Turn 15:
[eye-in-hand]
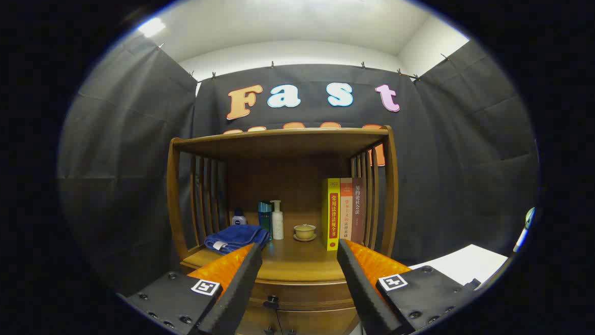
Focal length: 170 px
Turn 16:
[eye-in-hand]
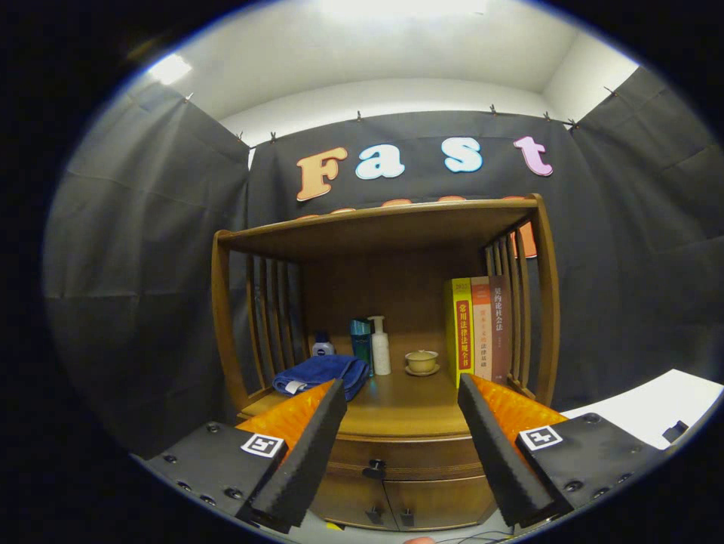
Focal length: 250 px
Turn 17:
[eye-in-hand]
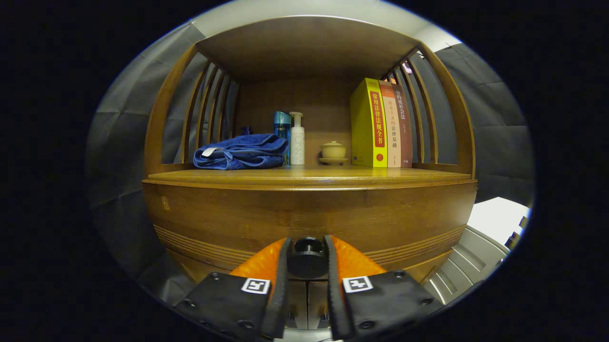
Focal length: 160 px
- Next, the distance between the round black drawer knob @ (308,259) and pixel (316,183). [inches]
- I get 3.1 inches.
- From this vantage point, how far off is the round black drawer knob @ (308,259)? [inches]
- 4.3 inches.
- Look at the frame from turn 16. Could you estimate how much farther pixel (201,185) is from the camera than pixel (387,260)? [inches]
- Approximately 9.6 inches.
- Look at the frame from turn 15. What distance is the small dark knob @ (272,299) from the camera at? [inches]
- Estimated at 12.6 inches.
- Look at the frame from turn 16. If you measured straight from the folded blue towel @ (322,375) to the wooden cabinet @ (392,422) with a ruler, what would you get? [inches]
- I'd say 8.1 inches.
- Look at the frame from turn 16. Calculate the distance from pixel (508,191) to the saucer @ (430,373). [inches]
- Roughly 43.1 inches in a straight line.
